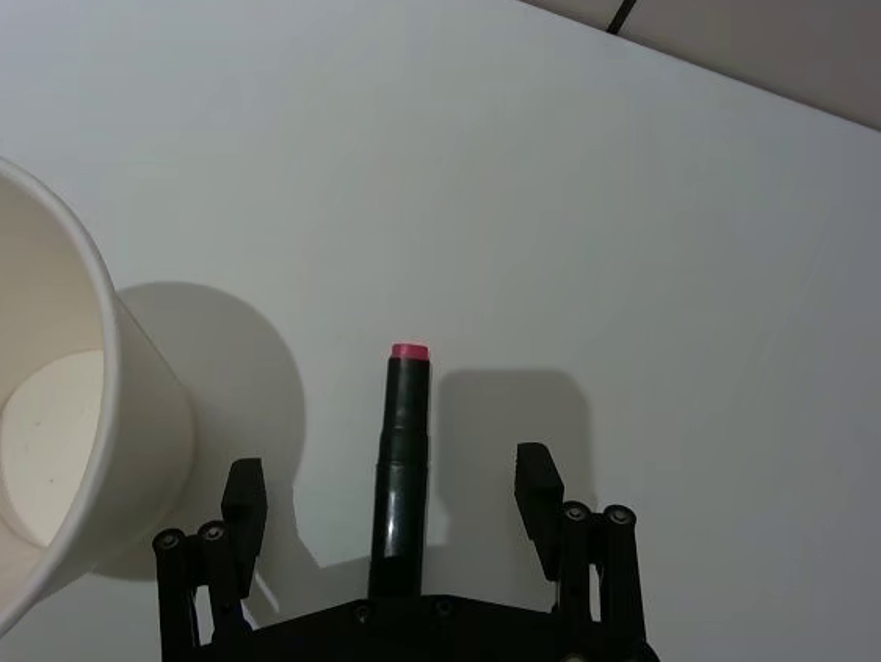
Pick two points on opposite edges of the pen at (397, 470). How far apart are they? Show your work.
Physical span ≈ 1.6 cm
Opposite edges: (377, 469), (427, 473)
Span in pixels = √((427 − 377)² + (473 − 469)²) = 50 px
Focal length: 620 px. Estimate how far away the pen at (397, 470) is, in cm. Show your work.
Depth = focal length × physical span ÷ span in pixels = 620 × 1.6 ÷ 50 = 19.8 cm
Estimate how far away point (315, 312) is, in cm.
22.6
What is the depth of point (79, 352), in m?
0.20
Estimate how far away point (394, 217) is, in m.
0.23
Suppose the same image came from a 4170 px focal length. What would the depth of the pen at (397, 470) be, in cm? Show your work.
Depth = focal length × physical span ÷ span in pixels = 4170 × 1.6 ÷ 50 = 133.4 cm
